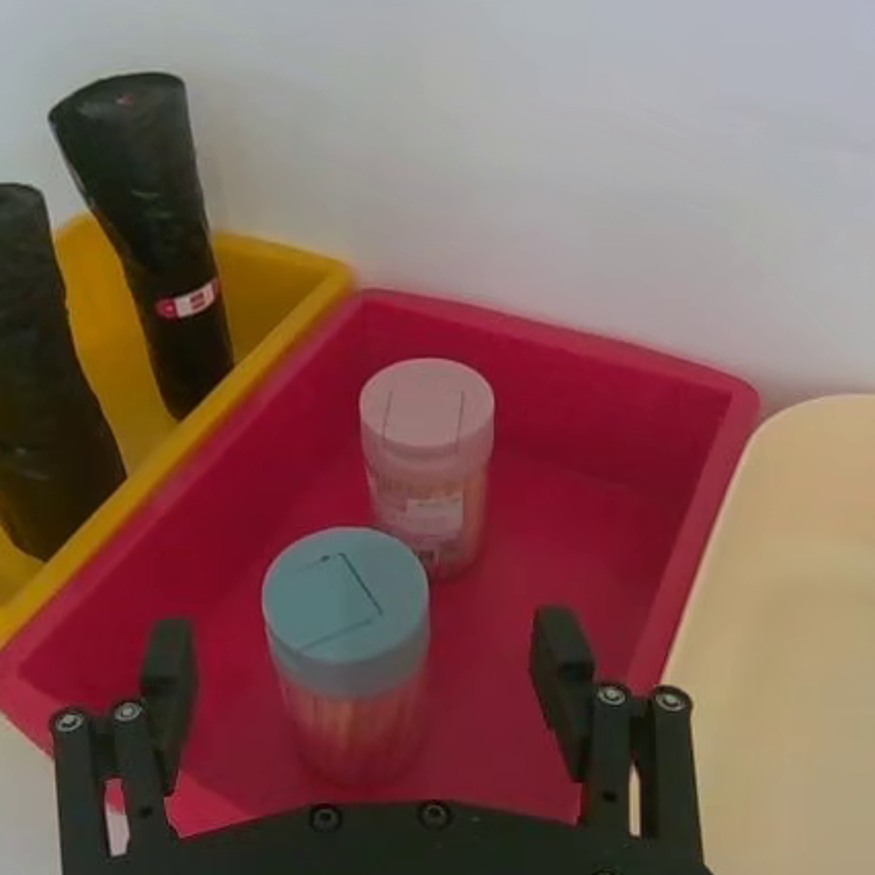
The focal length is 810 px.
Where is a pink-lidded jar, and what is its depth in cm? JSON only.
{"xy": [425, 455], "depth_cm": 28.4}
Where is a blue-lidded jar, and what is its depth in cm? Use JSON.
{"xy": [347, 650], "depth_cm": 22.2}
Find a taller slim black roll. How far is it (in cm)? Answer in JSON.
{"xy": [142, 230], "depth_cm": 33.9}
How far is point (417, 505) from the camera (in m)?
0.30
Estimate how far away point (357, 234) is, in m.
0.39
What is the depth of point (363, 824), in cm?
10.8
